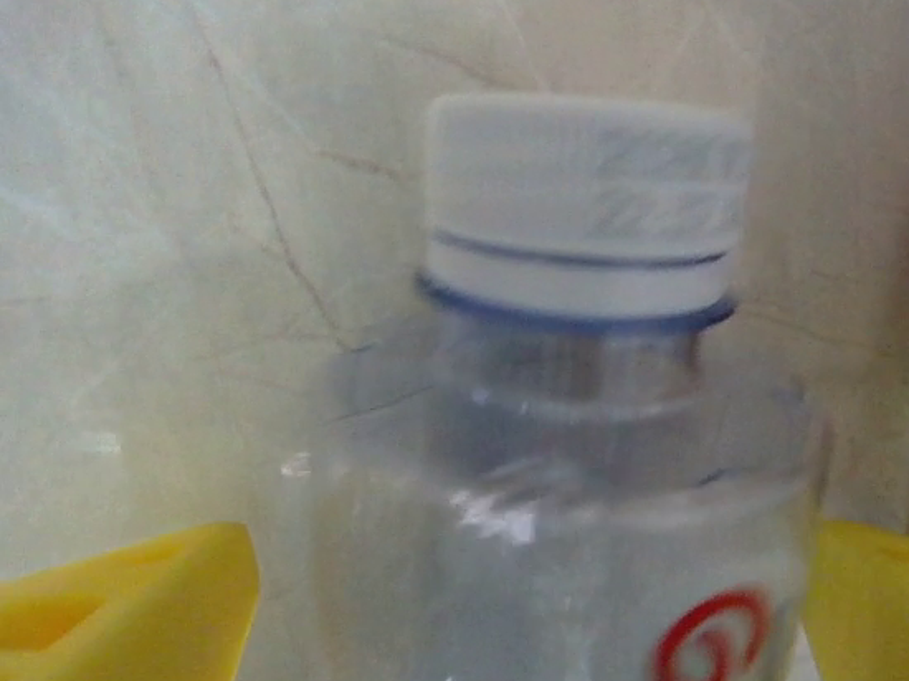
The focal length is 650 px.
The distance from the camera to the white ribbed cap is 83 mm.
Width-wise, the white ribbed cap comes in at 28 mm.
